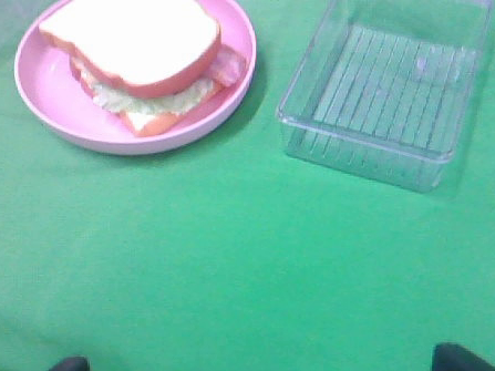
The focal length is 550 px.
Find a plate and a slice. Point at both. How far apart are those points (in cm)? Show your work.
Plate: at (49, 89), depth ≈ 48.6 cm
Slice: at (147, 49), depth ≈ 44.7 cm
Difference in the image plane ≈ 9.5 cm
Depth difference = 48.6 - 44.7 = 3.9 cm
Straight-line distance = √(difference in the image plane² + depth difference²) = √(9.5² + 3.9²) = 10.3 cm
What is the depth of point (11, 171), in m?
0.452
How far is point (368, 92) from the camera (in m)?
0.488
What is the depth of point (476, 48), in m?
0.500
